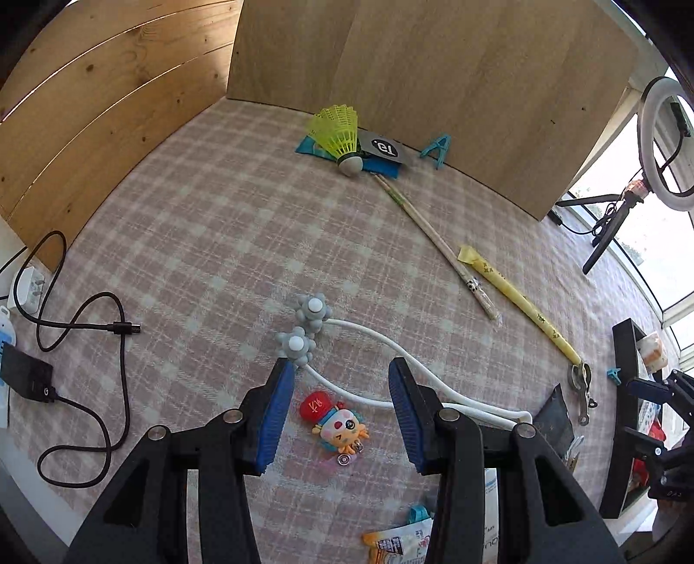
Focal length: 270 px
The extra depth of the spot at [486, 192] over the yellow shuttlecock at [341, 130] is 8 cm.
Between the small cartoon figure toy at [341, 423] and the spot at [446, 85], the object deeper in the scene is the spot at [446, 85].
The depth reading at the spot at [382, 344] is 20 cm.
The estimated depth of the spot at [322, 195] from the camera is 25 cm.
